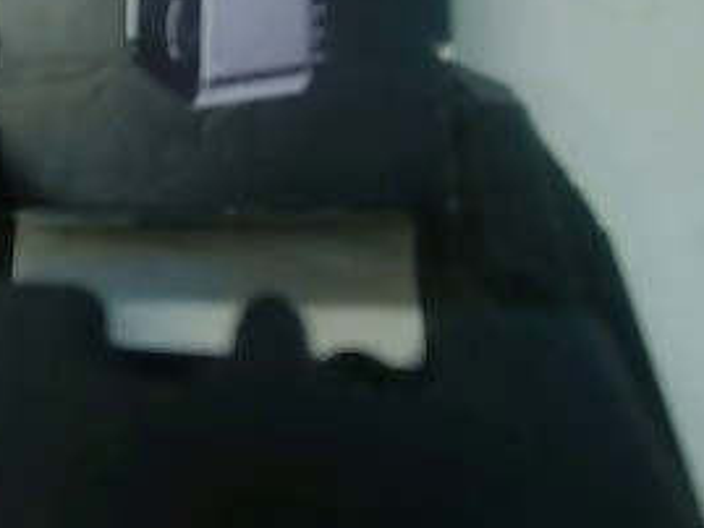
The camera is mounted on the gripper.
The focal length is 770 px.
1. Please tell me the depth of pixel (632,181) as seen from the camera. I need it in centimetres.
The depth is 12.3 cm.
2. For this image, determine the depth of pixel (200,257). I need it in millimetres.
I'd estimate 110 mm.
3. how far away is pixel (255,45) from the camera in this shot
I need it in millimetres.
Depth: 90 mm.
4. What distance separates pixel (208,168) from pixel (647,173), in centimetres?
About 7.0 cm apart.
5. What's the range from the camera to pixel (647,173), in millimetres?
It's about 124 mm away.
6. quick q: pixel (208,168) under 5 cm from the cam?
No
